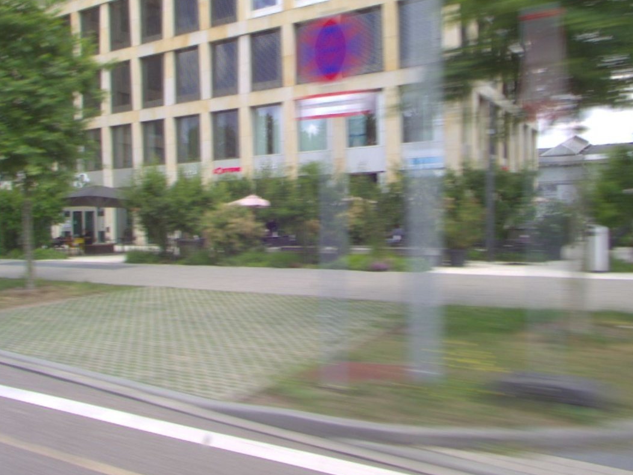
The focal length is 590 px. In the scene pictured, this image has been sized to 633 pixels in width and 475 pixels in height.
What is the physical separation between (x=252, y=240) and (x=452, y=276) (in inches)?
269

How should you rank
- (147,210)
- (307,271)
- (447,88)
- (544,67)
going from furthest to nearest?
(147,210)
(307,271)
(447,88)
(544,67)

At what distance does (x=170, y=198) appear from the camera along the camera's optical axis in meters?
19.1

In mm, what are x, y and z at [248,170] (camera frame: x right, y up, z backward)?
(-3648, 3475, -31389)

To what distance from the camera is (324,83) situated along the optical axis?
5176 millimetres

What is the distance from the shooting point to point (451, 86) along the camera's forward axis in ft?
24.8

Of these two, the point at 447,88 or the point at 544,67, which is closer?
the point at 544,67

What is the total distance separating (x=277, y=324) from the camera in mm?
9002

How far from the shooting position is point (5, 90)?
1212 cm

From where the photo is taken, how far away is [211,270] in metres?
17.3

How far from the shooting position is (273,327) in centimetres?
878

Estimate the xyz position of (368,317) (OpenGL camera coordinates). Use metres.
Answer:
(0.82, -1.22, -9.44)

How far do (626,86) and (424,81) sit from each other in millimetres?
4015

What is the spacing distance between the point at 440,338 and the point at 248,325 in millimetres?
2866

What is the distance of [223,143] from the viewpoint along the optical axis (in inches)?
1288

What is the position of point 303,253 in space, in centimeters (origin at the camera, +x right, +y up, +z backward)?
(-42, -47, -1811)

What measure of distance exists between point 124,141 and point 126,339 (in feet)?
102

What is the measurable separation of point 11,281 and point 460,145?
730 inches

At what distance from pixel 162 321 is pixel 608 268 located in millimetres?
11333

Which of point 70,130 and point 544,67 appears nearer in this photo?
point 544,67

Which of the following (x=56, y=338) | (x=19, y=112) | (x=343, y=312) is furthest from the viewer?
(x=19, y=112)

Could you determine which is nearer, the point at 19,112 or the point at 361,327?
the point at 361,327

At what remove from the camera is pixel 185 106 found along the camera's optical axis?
110 ft
